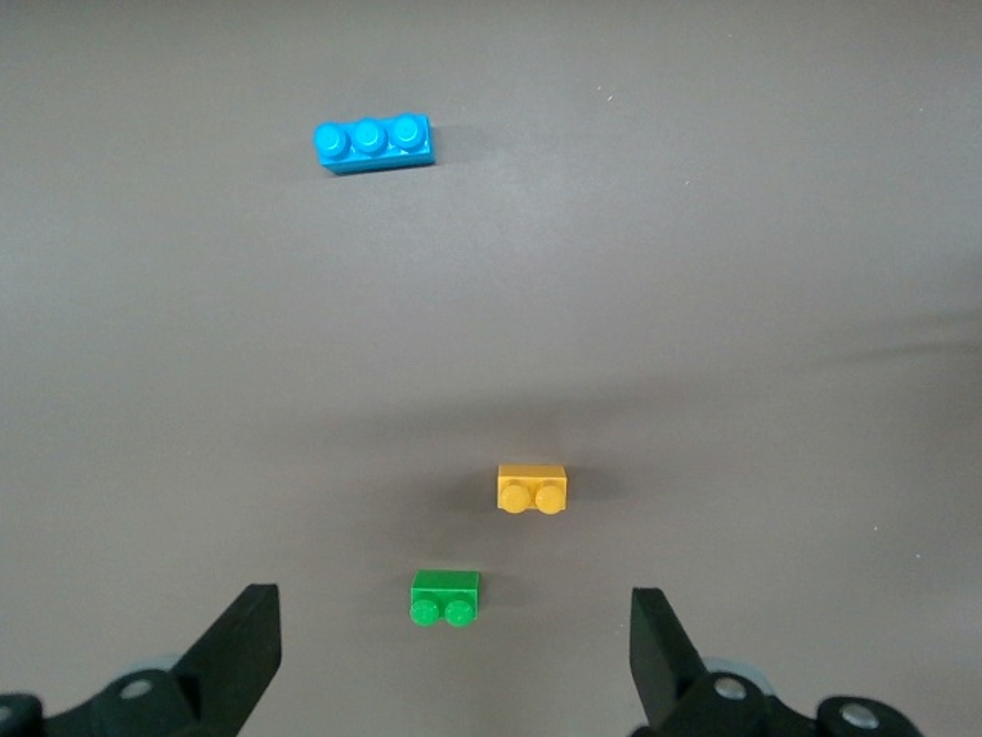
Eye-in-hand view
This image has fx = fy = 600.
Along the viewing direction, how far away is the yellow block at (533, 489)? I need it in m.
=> 0.543 m.
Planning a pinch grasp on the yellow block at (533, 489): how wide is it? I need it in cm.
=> 4.2 cm.
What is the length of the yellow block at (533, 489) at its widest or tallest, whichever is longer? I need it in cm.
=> 6.2 cm.
